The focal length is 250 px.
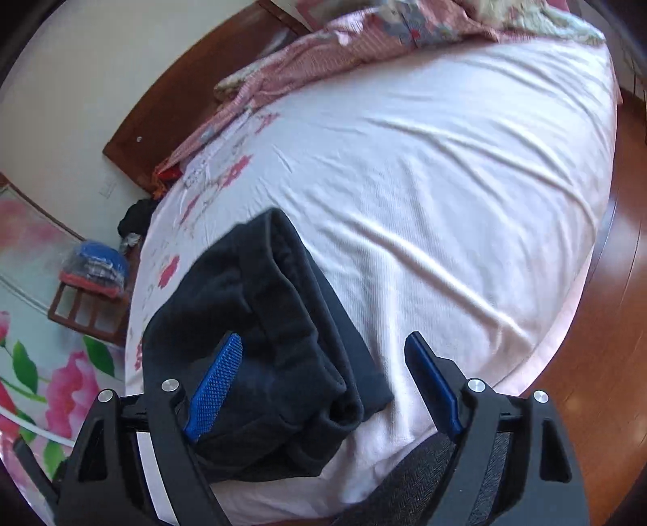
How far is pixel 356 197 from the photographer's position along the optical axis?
0.874ft

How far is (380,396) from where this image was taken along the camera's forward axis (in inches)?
5.95

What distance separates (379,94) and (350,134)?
5.03 inches

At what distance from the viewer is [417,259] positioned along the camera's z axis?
196 millimetres

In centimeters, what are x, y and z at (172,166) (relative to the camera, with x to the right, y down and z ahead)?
(-85.4, -58.8, 113.1)

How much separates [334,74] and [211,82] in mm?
1373

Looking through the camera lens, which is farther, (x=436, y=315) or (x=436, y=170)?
(x=436, y=170)

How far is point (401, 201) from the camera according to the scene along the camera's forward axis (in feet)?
0.752

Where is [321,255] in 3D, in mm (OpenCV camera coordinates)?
(-3, -17, 255)

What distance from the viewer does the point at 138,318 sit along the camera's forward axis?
0.558m

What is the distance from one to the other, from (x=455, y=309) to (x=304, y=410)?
0.123 meters

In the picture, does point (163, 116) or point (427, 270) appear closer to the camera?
point (427, 270)

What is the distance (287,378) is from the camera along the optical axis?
0.131 metres

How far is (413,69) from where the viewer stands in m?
0.343

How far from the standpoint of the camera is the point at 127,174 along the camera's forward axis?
132.4 centimetres

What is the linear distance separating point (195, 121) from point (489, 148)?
1.872m
